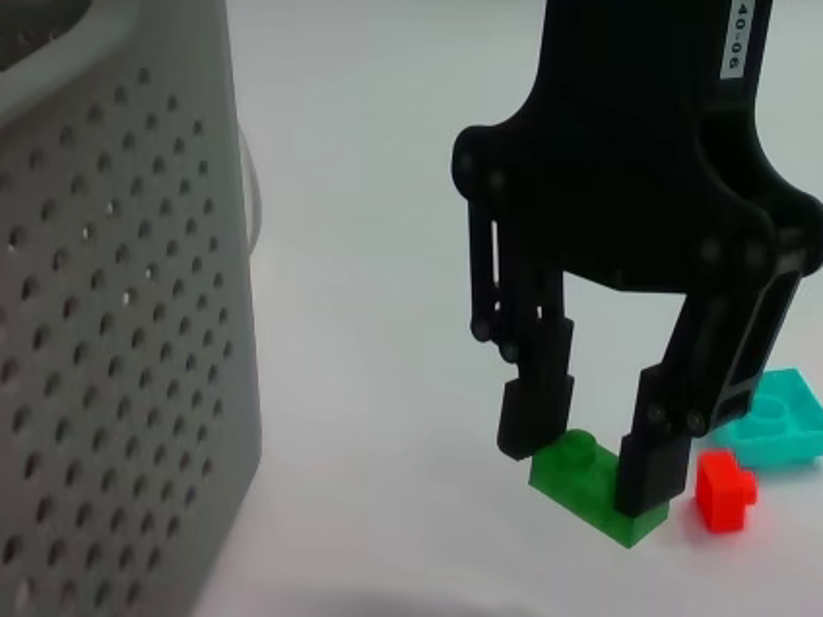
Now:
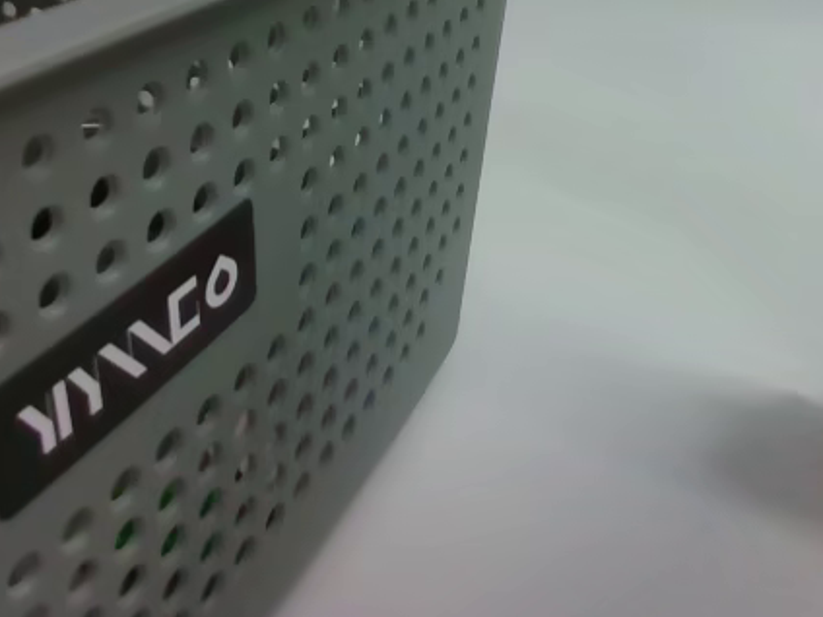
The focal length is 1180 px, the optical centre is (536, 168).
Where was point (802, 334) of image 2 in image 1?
[617, 368]
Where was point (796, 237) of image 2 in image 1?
hidden
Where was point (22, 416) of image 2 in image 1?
out of view
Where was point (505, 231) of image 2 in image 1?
[312, 324]
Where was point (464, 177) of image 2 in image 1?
[226, 300]
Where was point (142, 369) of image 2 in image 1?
out of view
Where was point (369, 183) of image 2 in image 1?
[94, 349]
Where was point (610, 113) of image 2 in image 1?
[410, 174]
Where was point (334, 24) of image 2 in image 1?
[0, 208]
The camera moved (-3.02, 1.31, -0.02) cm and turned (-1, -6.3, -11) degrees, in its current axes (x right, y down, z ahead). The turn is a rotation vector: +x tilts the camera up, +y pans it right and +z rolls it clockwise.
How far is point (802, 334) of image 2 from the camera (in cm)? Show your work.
Match in image 1: (617, 368)
Lens distortion: small
With the camera's turn undone = (617, 368) rotated by (1, 6.3, 11) degrees = (709, 374)
Parallax in x = 709 - 802 = -93 px
Pixels from centre = 709 - 536 = 173 px
Depth = (focal length · move right - pixels from centre · move ahead) / parallax = (1180 · (-3.02) - 173 · (-0.02)) / (-93) = (-3563.6 - (-3.46)) / (-93) = -3560.14 / (-93) = 38.3 cm
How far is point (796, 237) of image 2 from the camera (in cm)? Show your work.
Match in image 1: hidden, so can't triangulate
Depth by eye ≈ 44.4 cm
